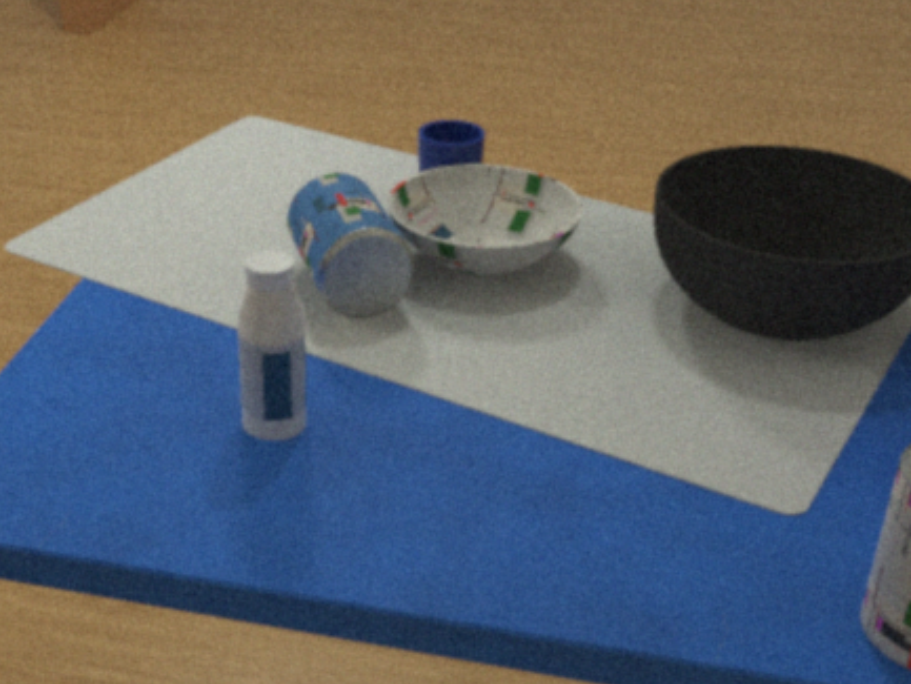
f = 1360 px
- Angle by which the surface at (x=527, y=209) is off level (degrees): 44
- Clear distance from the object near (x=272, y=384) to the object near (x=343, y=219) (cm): 10.6
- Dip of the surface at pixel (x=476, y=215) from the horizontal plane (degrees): 37
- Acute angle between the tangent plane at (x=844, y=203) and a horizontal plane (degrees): 74
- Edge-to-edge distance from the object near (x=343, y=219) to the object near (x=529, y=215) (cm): 0.5
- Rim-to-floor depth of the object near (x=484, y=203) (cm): 4.1
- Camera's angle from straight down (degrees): 59
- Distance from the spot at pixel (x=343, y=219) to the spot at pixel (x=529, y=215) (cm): 20.4
